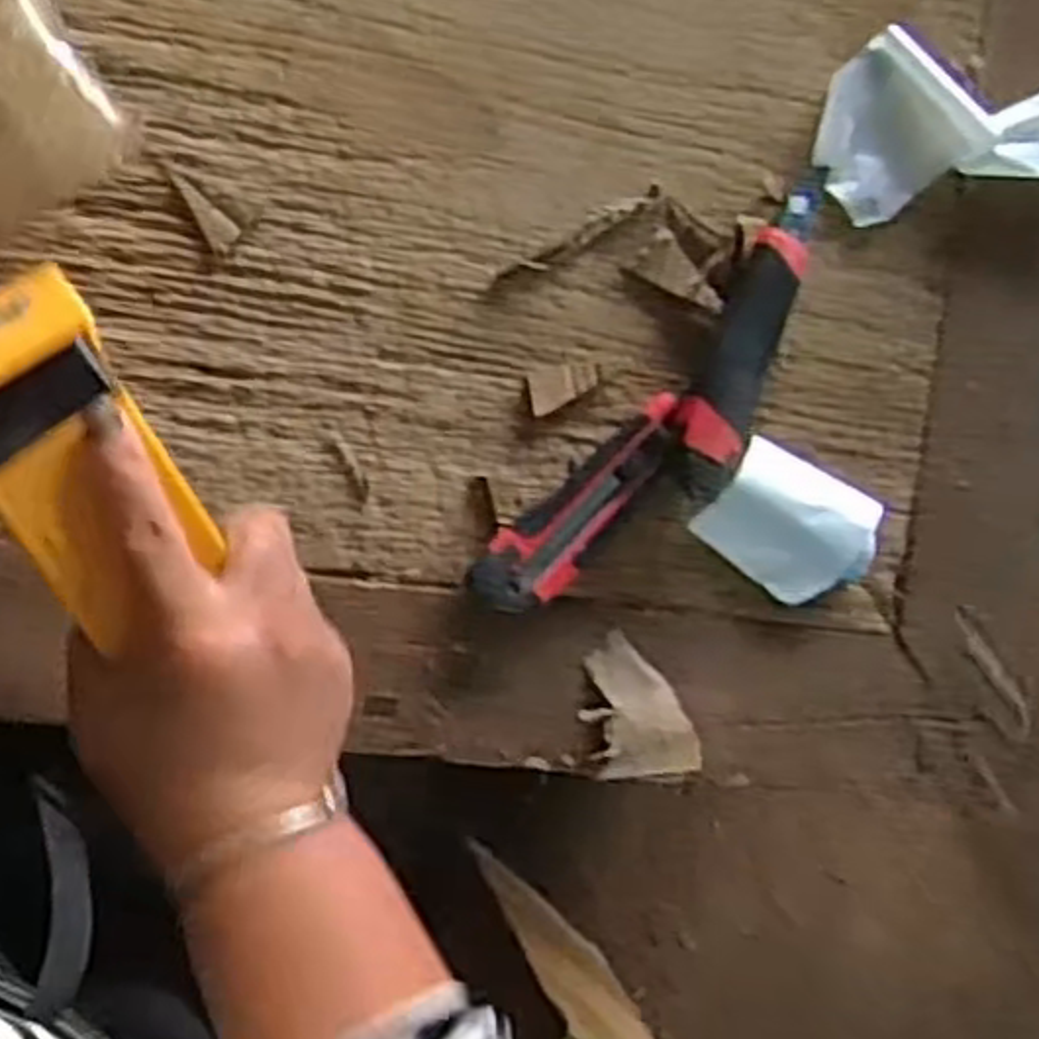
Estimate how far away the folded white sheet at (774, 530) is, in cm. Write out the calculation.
Edge pixels: (732, 477), (864, 576)
Actual size ≈ 8.6 cm
Apparent size = √((864 - 732)² + (576 - 477)²) = 165 px
Focal length ≈ 1260 px
Distance = focal length · actual size / apparent size = 1260 · 8.6 / 165 = 65.7 cm
